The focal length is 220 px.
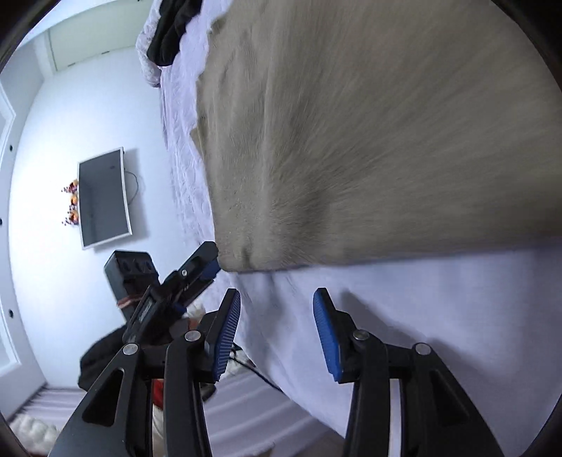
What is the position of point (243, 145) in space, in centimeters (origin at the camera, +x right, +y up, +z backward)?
(-2.6, 7.8, -16.7)

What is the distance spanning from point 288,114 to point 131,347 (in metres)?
0.14

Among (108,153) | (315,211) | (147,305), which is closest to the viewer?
(315,211)

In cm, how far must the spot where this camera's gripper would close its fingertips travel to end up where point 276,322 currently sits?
9.1

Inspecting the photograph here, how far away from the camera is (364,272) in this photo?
98 mm

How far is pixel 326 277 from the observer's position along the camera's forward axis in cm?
12.4

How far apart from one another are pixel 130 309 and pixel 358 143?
9.42 inches

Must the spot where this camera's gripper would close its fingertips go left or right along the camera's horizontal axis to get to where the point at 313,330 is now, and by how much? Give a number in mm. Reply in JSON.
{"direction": "right", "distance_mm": 27}

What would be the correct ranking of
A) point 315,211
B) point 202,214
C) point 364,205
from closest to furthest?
point 364,205
point 315,211
point 202,214

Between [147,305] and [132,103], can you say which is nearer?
[147,305]

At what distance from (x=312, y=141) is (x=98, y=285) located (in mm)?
1754

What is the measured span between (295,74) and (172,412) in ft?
0.50

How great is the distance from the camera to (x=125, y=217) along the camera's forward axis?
1277mm

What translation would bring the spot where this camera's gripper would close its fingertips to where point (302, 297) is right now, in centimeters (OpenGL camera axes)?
(1.9, -0.5, -2.3)

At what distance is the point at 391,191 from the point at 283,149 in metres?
0.07

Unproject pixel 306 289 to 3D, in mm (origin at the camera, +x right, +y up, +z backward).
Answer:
(21, -34, -146)

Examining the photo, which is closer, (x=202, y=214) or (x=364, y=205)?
(x=364, y=205)

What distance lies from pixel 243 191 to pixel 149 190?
1565 millimetres

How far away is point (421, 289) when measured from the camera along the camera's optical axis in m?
0.07

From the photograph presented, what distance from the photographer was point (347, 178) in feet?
0.31

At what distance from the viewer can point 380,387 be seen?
0.156 feet

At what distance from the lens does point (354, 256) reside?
100mm

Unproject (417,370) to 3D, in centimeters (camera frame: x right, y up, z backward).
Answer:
(4.9, -4.5, -5.3)

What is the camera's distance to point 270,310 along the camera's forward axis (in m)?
0.21

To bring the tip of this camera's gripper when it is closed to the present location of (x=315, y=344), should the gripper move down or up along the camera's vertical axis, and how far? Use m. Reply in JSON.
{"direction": "down", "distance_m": 0.044}

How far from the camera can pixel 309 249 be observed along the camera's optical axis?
0.13 m
